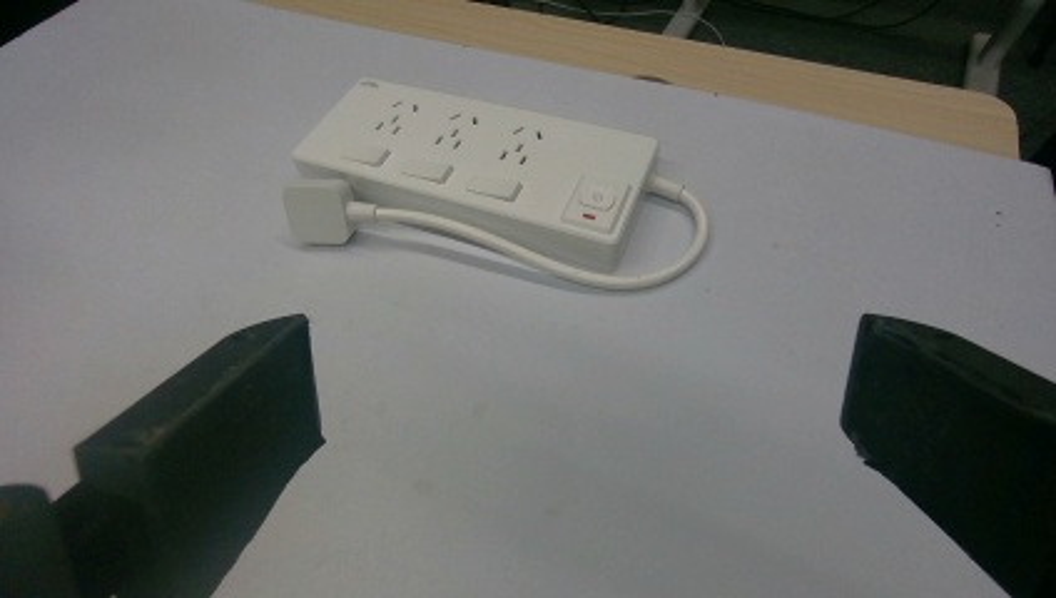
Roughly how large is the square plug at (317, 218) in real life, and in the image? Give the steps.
Real span ≈ 3.9 cm
Opposite edges: (317, 180), (317, 245)
Apparent span = 245 - 180 = 65 px
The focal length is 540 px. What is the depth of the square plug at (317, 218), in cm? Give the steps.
Distance from the camera = focal length × real span / apparent span = 540 × 3.9 / 65 = 32.4 cm
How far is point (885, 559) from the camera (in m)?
0.213
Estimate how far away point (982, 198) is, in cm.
31.2
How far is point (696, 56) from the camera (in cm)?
44.5
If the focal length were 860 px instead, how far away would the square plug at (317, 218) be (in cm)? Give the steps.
Distance from the camera = focal length × real span / apparent span = 860 × 3.9 / 65 = 51.6 cm
